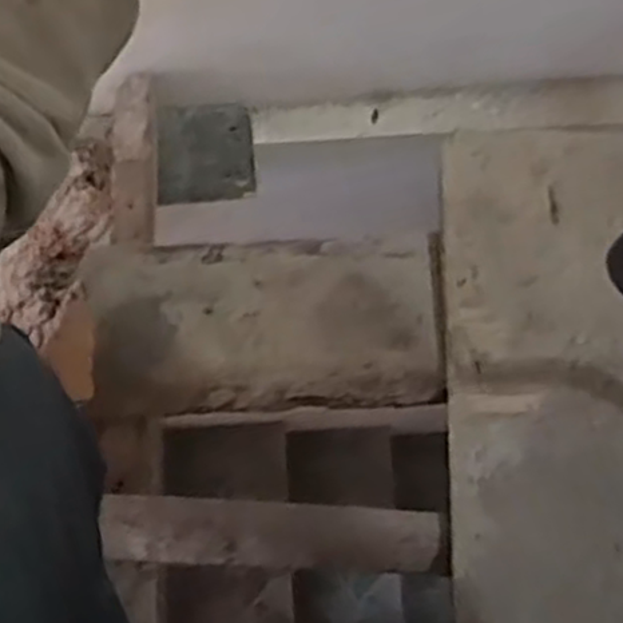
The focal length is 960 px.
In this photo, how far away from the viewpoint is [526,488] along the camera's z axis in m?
0.707

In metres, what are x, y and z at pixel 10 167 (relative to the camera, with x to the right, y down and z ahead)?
(-0.109, -0.052, 0.341)

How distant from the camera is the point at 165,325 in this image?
0.741 meters

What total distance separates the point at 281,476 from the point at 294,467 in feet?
0.136

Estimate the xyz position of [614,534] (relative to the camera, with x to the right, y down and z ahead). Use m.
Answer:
(0.217, 0.160, 0.698)

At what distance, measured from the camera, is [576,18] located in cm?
76.2

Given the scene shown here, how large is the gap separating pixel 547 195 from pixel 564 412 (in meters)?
0.168

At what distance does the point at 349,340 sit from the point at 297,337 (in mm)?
40

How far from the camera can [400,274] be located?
76.7 centimetres

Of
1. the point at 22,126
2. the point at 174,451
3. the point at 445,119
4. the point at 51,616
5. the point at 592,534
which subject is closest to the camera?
the point at 22,126

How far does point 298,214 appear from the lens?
1.022 m

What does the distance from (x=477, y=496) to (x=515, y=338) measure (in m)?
0.123

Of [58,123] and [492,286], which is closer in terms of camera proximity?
[58,123]

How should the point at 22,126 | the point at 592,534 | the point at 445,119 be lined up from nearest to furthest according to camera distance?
1. the point at 22,126
2. the point at 592,534
3. the point at 445,119

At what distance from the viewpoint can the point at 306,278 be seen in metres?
0.762

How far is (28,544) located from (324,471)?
6.633ft

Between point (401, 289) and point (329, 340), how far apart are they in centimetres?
7.2

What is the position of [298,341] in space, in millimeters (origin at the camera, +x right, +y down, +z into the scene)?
(-10, 23, 746)

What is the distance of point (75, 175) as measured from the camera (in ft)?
1.950

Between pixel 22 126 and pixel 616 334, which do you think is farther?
pixel 616 334

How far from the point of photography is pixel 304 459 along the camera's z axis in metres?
2.385

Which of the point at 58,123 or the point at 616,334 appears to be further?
the point at 616,334

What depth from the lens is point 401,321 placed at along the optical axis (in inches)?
29.55
